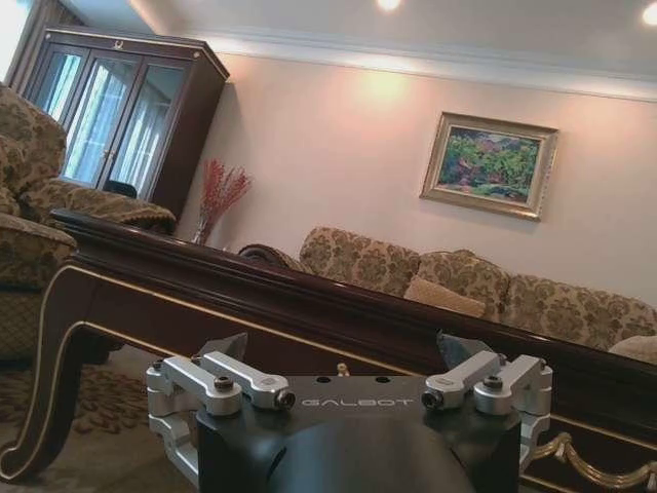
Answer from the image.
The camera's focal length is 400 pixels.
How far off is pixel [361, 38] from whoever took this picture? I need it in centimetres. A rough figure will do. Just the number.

311

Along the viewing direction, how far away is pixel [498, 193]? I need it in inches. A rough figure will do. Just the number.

106

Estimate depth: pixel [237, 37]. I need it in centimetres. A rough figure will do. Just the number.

341

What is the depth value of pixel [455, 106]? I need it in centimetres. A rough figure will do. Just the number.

288

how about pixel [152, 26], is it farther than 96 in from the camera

yes

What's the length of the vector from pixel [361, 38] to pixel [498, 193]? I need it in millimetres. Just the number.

1595

